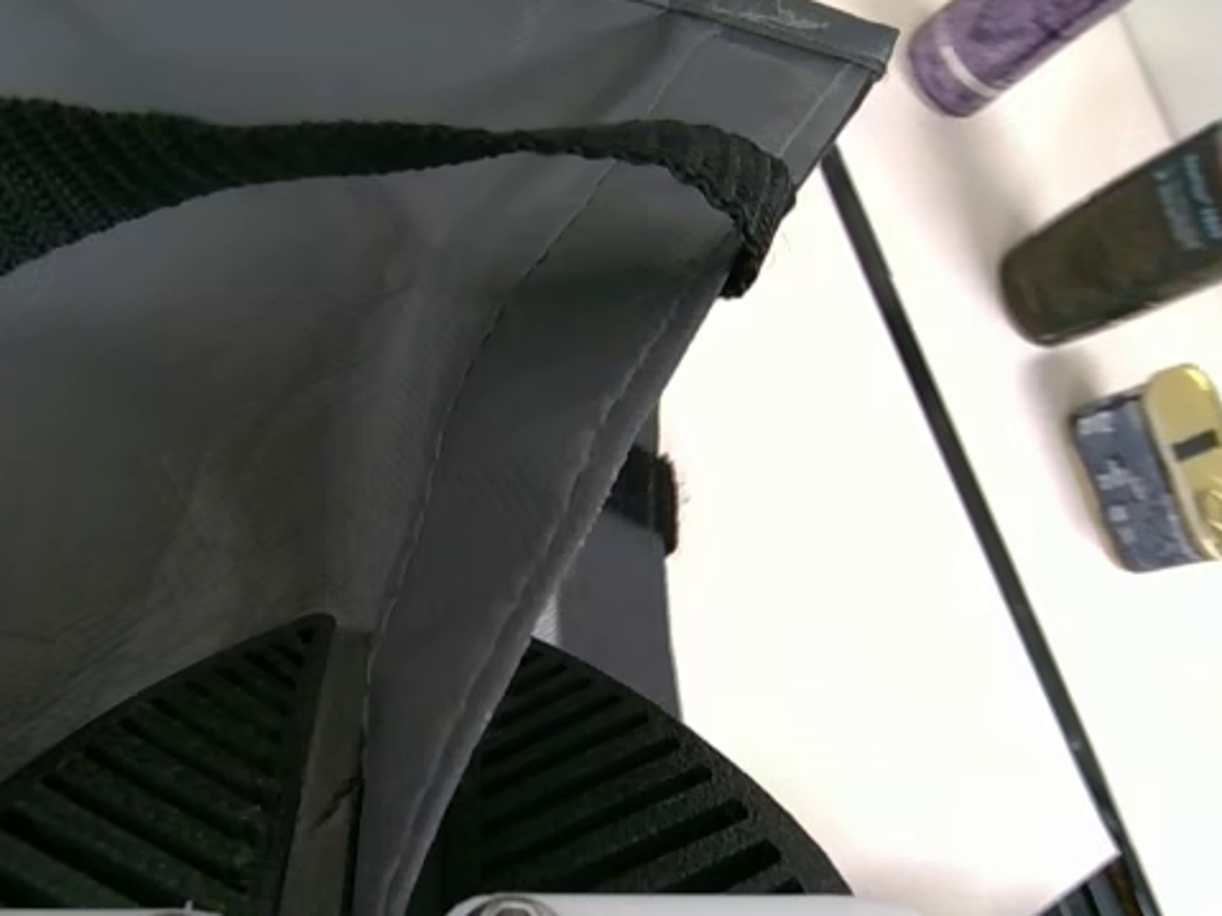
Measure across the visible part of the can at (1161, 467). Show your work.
Actual size ≈ 8.9 cm
Opposite edges: (1132, 390), (1197, 559)
Size in the image = √((1197 − 1132)² + (559 − 390)²) = 181 px
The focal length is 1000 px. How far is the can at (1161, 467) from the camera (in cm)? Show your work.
Distance from the camera = focal length × actual size / size in the image = 1000 × 8.9 / 181 = 49.2 cm
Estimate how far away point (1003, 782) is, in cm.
45.4
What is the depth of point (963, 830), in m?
0.438
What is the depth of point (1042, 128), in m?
0.571
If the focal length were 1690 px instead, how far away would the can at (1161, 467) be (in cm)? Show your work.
Distance from the camera = focal length × actual size / size in the image = 1690 × 8.9 / 181 = 83.1 cm
